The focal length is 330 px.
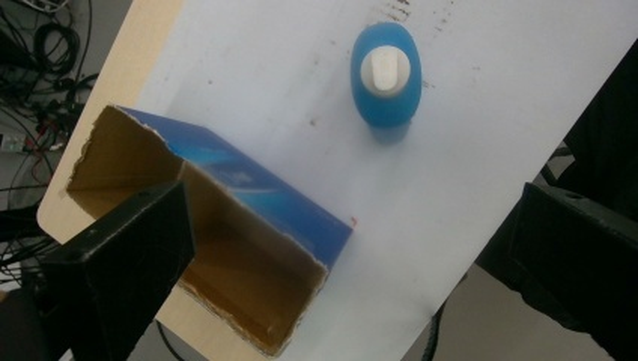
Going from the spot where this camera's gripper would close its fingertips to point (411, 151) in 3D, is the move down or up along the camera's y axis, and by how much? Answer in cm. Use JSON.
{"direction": "up", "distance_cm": 4.4}

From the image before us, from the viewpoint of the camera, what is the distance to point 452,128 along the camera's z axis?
1.267ft

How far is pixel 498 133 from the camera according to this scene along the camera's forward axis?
0.376 metres

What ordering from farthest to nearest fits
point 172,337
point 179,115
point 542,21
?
point 172,337, point 179,115, point 542,21

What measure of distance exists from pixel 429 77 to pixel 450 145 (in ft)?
0.277

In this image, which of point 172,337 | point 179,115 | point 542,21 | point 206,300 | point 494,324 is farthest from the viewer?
point 172,337

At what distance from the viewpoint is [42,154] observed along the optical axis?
1.370m

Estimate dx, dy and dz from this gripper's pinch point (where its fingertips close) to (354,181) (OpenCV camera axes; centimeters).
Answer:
(3.5, -0.7, 30.0)

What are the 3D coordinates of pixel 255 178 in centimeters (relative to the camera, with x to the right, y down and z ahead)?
(-7.1, -0.3, 36.2)

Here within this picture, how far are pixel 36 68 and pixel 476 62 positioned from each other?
1.692 m

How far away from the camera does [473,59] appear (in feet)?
1.238

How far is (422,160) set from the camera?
1.297 feet

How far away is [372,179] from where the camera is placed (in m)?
0.409

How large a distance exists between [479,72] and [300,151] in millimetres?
233

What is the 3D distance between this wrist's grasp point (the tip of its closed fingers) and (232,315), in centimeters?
22.5

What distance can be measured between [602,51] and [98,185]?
0.559 m

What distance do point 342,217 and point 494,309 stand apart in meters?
0.939

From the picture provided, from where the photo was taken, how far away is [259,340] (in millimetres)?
272

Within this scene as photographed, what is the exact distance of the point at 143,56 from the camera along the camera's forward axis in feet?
1.540

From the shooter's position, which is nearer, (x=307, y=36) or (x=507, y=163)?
(x=507, y=163)

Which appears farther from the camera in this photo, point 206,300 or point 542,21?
point 542,21

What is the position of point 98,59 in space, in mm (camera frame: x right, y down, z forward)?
(-893, -492, 1310)

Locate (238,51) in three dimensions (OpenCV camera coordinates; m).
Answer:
(-0.108, -0.173, 0.436)

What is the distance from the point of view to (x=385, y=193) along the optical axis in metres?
0.406

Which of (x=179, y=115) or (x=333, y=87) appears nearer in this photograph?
(x=333, y=87)

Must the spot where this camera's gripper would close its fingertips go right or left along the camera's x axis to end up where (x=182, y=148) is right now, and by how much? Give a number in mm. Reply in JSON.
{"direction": "left", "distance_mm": 135}

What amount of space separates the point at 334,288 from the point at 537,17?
398mm
